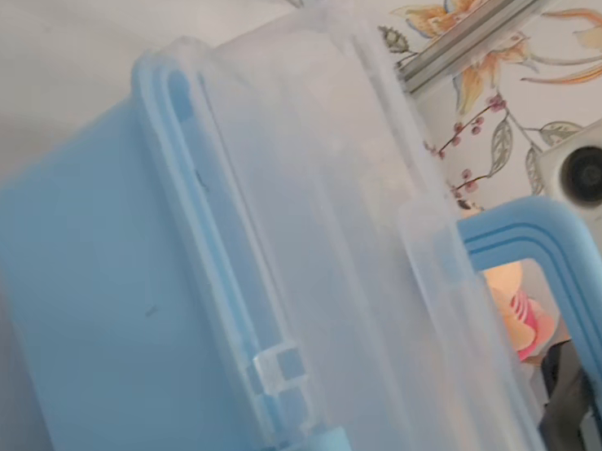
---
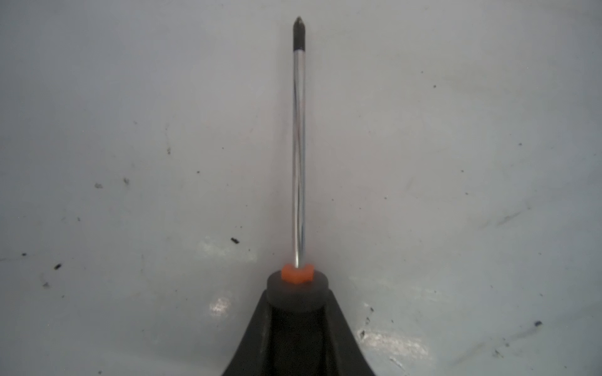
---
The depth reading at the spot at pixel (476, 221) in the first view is 0.174 m.
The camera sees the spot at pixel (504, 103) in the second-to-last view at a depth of 0.757 m.
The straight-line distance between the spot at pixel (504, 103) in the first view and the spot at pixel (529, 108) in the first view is 0.037 m.
